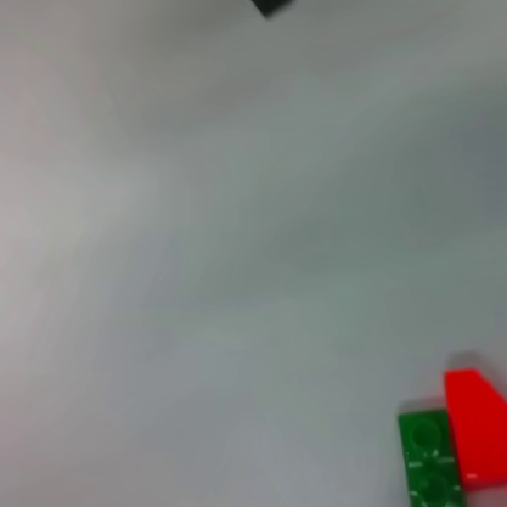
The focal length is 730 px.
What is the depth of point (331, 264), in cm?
25.6
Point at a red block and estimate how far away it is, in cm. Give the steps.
Location: (496, 454)
Edges: (484, 379), (504, 484)
Size in pixels = sqrt((504 - 484)**2 + (484 - 379)**2) = 107 px
True size ~ 3.0 cm
Distance from the camera = focal length * true size / size in pixels = 730 * 3.0 / 107 = 20.5 cm
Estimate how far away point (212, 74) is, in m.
0.297
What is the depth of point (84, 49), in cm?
31.4
